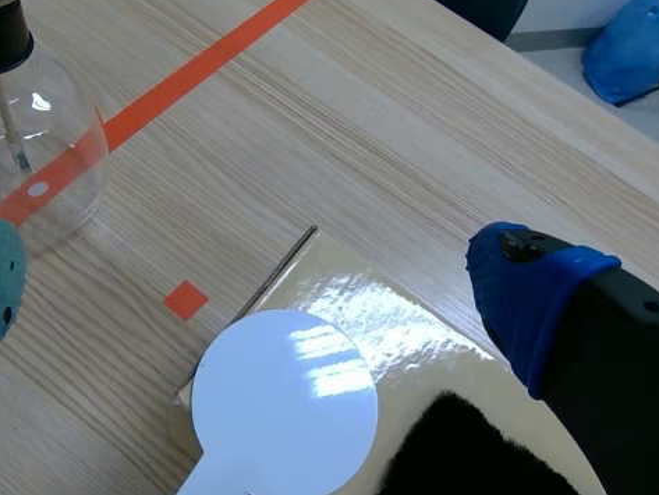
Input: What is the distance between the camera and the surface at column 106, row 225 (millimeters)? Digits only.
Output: 326
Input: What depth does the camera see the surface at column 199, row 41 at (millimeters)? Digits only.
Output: 417
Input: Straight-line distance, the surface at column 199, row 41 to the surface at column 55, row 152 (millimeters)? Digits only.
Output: 201
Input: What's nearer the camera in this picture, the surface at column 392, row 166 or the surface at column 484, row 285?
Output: surface at column 484, row 285
